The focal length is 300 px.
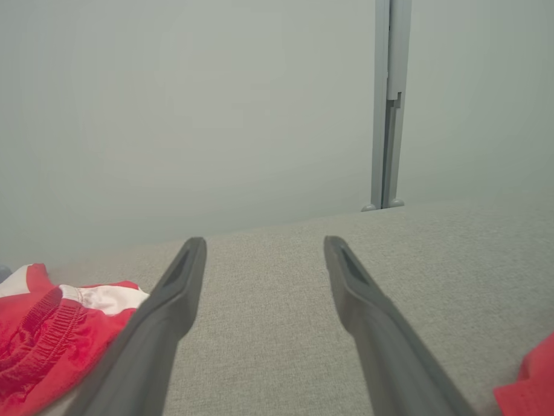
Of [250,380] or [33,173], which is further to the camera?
[33,173]

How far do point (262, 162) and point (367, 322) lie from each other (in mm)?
641

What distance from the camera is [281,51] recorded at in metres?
0.608

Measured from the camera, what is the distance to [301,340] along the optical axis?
0.800ft

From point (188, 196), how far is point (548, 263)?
64.0cm

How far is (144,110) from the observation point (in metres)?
0.619

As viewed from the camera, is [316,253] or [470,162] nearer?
[316,253]

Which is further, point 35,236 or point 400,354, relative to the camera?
point 35,236

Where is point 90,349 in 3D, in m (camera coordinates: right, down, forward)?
(-0.153, 0.117, 0.239)

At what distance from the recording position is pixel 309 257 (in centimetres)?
35.0

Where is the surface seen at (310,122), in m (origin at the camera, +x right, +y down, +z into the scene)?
(0.077, -0.192, 0.676)

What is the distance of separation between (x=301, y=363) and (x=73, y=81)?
2.179 ft

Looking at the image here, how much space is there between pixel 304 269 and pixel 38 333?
251mm

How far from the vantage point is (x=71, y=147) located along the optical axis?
62.7cm

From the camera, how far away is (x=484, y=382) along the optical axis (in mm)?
197

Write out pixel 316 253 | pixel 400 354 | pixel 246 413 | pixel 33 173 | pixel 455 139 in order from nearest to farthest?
pixel 400 354 < pixel 246 413 < pixel 316 253 < pixel 33 173 < pixel 455 139

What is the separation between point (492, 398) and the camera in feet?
0.614

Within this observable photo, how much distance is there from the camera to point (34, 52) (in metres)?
0.544

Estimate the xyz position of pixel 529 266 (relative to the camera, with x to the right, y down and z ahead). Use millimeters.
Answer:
(245, 57, 289)

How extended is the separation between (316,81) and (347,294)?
63.5cm

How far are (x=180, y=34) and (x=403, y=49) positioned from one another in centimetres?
46.8

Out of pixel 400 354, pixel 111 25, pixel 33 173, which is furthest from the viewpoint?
pixel 33 173

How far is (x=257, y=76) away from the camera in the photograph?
2.039 feet
